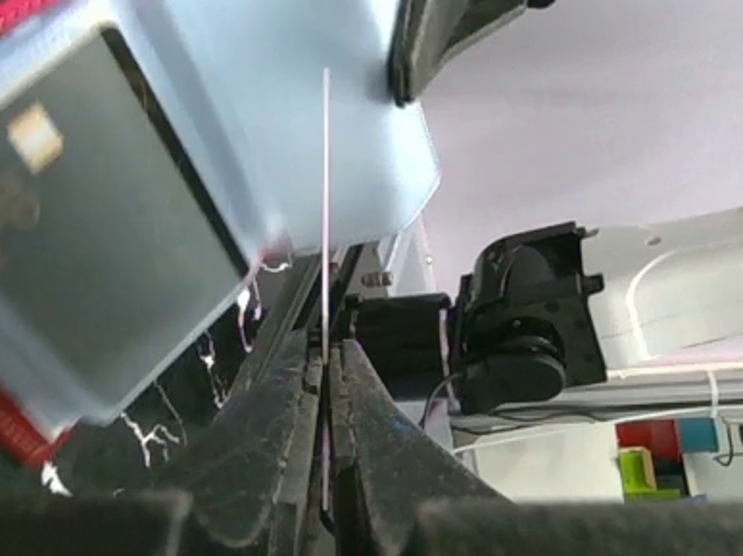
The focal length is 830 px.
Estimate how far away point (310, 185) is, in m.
0.218
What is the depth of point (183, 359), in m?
0.309
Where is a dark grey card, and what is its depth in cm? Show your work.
Pixel: (66, 198)
Opposite edges: (2, 298), (176, 138)
Size in pixels = sqrt((176 - 2)^2 + (298 - 138)^2) = 236 px
True size ≈ 5.3 cm
Depth = focal length * true size / size in pixels = 830 * 5.3 / 236 = 18.6 cm
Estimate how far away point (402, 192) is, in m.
0.218
